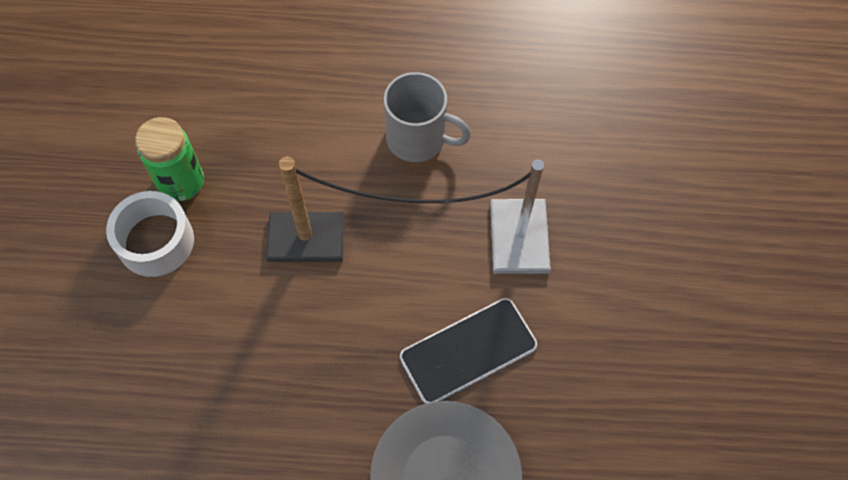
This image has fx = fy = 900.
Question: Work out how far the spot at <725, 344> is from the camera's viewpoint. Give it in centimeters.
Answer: 108.6 cm

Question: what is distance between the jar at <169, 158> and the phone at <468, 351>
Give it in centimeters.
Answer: 42.3 cm

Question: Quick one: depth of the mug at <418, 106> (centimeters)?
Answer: 120.1 cm

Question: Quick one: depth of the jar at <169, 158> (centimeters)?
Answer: 106.3 cm

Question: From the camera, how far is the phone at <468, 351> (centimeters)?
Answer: 107.0 cm

